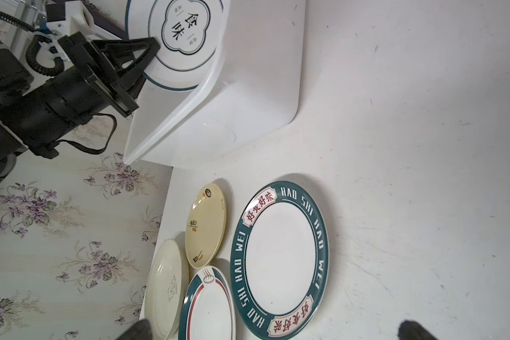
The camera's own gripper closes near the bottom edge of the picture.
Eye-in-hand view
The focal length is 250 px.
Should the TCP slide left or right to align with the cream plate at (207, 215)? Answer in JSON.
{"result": "left"}
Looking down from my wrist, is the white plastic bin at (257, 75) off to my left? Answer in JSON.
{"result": true}
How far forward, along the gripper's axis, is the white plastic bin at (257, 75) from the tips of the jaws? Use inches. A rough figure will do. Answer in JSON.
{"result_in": 10}
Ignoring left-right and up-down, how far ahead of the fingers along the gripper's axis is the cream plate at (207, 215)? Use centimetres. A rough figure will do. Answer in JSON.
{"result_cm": 37}
